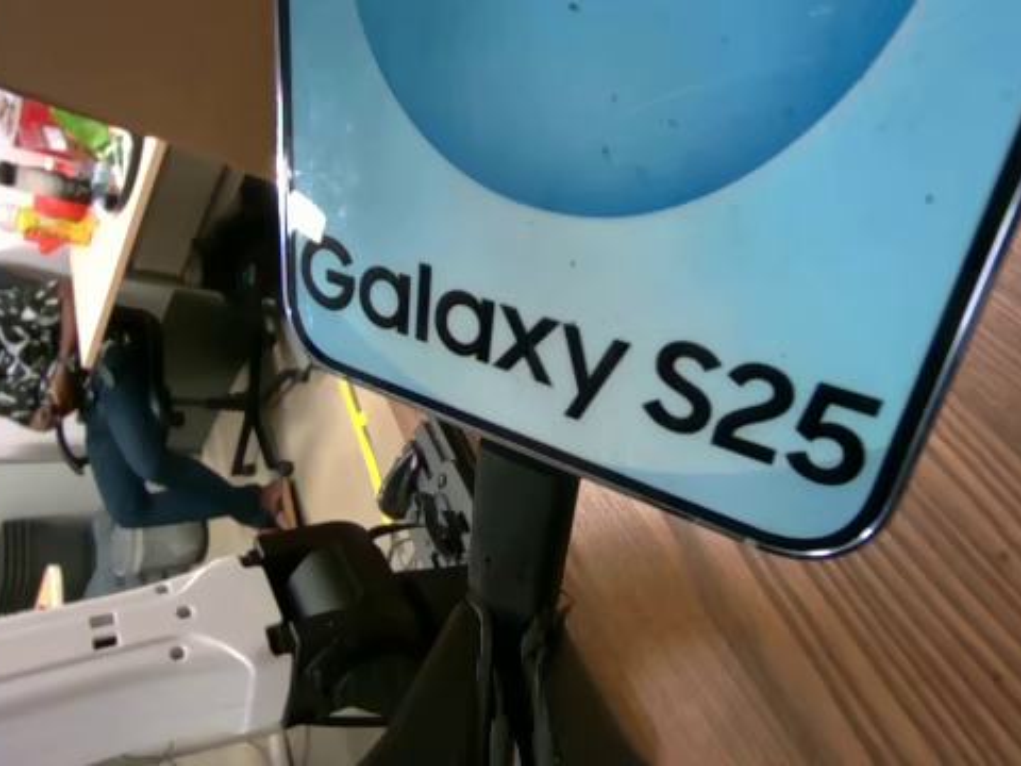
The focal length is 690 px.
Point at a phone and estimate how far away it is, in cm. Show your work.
Position in the image: (651, 209)
Opposite edges: (286, 278), (992, 278)
Span in the image = 992 - 286 = 706 px
True span ≈ 6.5 cm
Distance from the camera = focal length * true span / span in the image = 690 * 6.5 / 706 = 6.4 cm
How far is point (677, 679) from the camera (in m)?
0.343
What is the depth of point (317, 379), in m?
2.277
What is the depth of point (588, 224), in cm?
6.1
